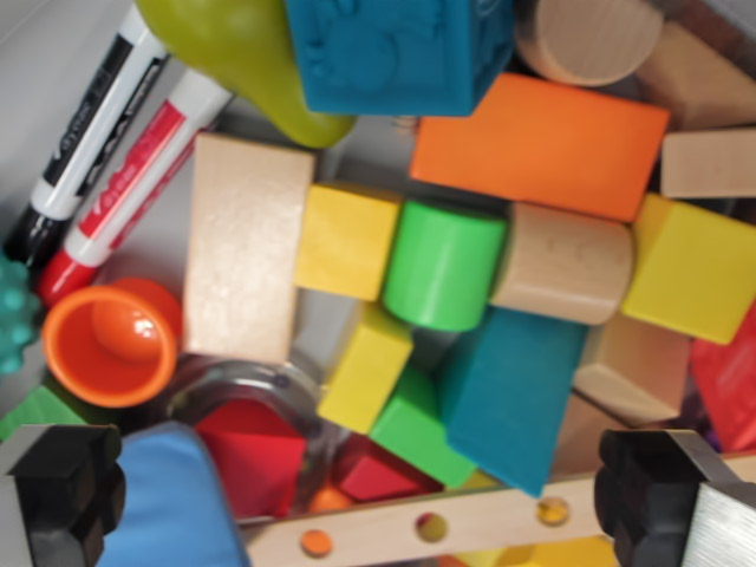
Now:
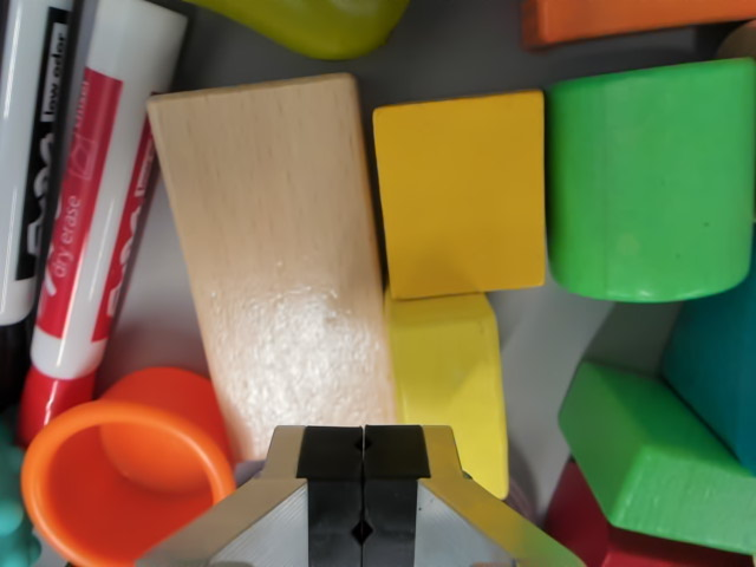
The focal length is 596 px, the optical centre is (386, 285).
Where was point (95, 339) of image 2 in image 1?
[111, 247]
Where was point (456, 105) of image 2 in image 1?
[360, 198]
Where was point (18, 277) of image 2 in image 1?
[76, 194]
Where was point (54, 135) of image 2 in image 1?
[127, 122]
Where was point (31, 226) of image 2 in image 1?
[95, 168]
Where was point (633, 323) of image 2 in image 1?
[429, 339]
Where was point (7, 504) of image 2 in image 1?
[23, 326]
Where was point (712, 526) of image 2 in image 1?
[422, 451]
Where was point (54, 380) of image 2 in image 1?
[75, 263]
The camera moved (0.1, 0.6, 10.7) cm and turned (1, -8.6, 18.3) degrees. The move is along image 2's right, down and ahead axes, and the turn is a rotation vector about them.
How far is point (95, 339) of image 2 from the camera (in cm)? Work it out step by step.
In image 1: (111, 247)
Lens distortion: small
Without the rotation = (111, 247) rotated by (-1, 8.6, -18.3) degrees = (215, 329)
Parallax in x = 215 - 95 = 120 px
Pixels from centre = 215 - 386 = -171 px
Depth = (focal length × move right - pixels from centre × move ahead) / parallax = (596 × 0.1 - (-171) × 10.7) / 120 = (59.6 - (-1829.7)) / 120 = 1889.3 / 120 = 15.7 cm
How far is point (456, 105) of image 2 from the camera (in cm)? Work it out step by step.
In image 1: (360, 198)
Lens distortion: small
Without the rotation = (360, 198) rotated by (-1, 8.6, -18.3) degrees = (424, 207)
Parallax in y = 207 - 105 = 102 px
Pixels from centre = 207 - 285 = -78 px
Depth = (focal length × move down - pixels from centre × move ahead) / parallax = (596 × 0.6 - (-78) × 10.7) / 102 = (357.6 - (-834.6)) / 102 = 1192.2 / 102 = 11.7 cm
